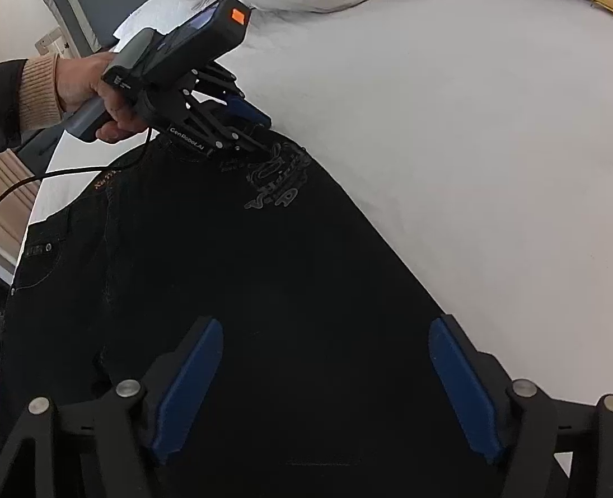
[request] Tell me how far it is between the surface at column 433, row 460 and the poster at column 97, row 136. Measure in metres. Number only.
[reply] No poster in view.
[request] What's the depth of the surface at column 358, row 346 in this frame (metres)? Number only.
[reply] 0.176
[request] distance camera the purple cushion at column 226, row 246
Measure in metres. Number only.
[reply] Not in the image.
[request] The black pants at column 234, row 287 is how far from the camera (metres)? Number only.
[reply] 0.222
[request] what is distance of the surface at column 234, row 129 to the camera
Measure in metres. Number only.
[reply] 0.287
